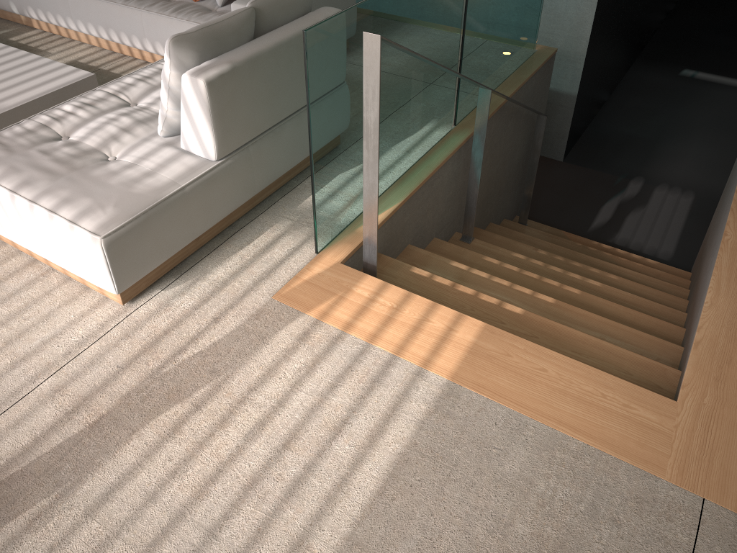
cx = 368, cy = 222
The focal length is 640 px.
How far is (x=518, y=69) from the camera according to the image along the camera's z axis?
4349 mm

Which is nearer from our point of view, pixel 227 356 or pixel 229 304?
pixel 227 356

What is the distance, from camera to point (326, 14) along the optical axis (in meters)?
3.00

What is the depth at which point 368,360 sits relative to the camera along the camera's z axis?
7.43 feet

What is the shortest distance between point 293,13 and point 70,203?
4.28 ft

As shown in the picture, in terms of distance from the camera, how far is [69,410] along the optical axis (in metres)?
2.09

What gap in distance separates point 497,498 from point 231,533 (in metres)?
0.76

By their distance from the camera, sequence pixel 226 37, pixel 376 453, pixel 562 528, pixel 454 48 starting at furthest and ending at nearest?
pixel 454 48 → pixel 226 37 → pixel 376 453 → pixel 562 528

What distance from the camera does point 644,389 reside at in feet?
7.10

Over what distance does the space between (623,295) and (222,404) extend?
2.37 m

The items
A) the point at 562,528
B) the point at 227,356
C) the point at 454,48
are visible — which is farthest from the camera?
the point at 454,48

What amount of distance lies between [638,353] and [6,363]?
2.49 m

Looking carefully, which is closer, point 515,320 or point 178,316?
point 178,316

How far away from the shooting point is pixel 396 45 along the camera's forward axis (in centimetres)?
225

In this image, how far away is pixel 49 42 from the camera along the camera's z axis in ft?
15.5

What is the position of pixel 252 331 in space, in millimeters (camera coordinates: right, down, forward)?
(-431, 405, 2374)

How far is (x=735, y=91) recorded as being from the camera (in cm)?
759

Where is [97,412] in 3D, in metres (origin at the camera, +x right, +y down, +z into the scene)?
(-0.89, 0.62, 2.08)

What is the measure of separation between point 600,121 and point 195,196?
18.3ft

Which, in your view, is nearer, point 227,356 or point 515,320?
point 227,356

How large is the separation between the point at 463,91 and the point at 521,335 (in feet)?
5.21

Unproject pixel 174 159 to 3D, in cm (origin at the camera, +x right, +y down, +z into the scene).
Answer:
(-80, -26, 261)

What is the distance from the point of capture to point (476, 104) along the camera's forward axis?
3870 mm
